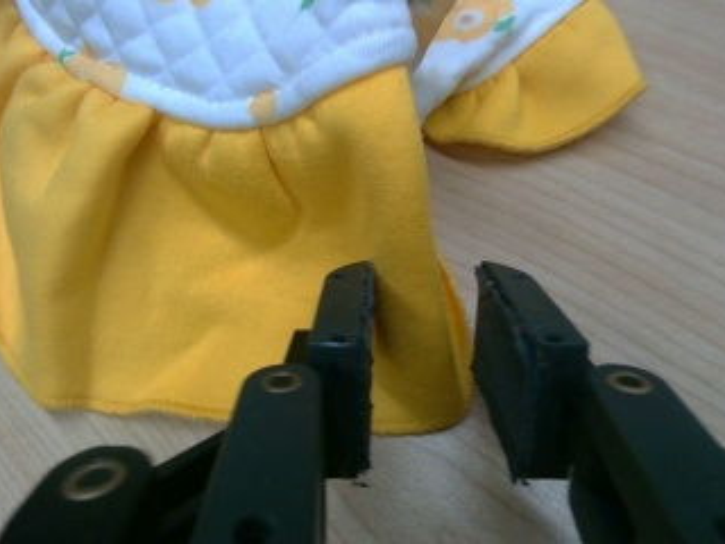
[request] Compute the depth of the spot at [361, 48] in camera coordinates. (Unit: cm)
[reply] ~8.8 centimeters.
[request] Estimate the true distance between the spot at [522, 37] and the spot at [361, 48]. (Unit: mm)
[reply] ~76 millimeters.
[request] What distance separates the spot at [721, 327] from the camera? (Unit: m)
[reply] ~0.113 meters.
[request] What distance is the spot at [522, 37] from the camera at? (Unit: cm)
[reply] ~14.0 centimeters.
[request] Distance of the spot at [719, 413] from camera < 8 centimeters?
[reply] No.
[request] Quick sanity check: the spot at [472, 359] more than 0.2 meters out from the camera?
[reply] No.
